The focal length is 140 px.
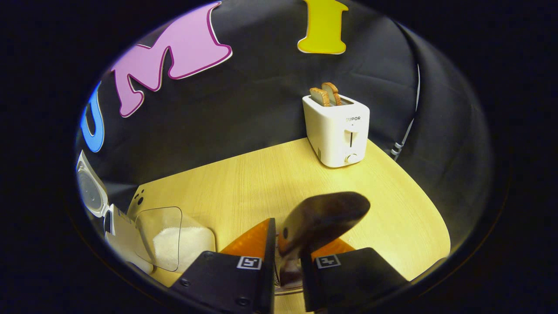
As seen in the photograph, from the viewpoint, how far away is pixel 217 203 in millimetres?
324

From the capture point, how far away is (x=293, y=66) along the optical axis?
281 mm

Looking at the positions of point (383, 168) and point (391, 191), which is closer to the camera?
point (391, 191)

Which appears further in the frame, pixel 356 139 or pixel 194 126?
pixel 194 126

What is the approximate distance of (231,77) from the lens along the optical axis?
264 millimetres

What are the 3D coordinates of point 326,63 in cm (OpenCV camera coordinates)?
(12.9, -30.8, 28.3)

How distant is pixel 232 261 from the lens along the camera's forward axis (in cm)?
6.0

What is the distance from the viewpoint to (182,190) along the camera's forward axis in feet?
1.261

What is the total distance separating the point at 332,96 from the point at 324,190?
10.40 inches

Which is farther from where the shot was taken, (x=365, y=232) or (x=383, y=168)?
(x=383, y=168)

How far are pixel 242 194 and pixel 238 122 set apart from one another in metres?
0.227

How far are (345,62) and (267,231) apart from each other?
0.480 m

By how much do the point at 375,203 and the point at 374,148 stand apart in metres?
0.217

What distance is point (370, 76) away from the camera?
0.986 ft

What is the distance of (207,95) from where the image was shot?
0.280m

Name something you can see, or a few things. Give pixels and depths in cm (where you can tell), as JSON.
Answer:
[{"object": "toaster", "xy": [338, 128], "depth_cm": 25.7}, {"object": "clear rice container", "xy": [174, 237]}, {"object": "counter", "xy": [261, 183], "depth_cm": 35.6}, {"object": "wooden spoon", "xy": [320, 220]}]

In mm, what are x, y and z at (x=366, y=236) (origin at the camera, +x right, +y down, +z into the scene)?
(162, 159, 189)

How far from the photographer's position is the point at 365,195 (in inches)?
10.31
